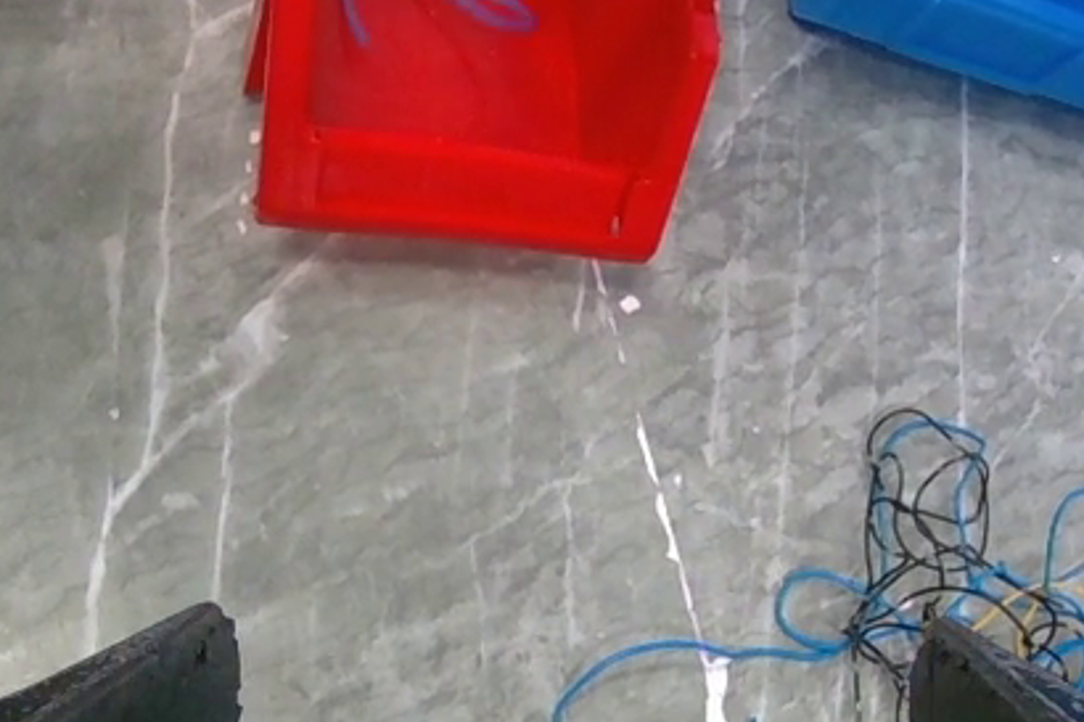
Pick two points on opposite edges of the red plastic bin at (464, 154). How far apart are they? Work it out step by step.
Actual size ~ 12.2 cm
Opposite edges: (261, 18), (716, 65)
Size in the image = sqrt((716 - 261)**2 + (65 - 18)**2) = 457 px
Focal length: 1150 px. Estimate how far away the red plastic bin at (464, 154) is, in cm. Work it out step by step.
Distance from the camera = focal length * actual size / size in the image = 1150 * 12.2 / 457 = 30.7 cm
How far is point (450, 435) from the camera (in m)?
0.35
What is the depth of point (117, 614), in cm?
29.9
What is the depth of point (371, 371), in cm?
34.2
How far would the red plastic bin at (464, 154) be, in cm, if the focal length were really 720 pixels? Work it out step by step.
Distance from the camera = focal length * actual size / size in the image = 720 * 12.2 / 457 = 19.2 cm
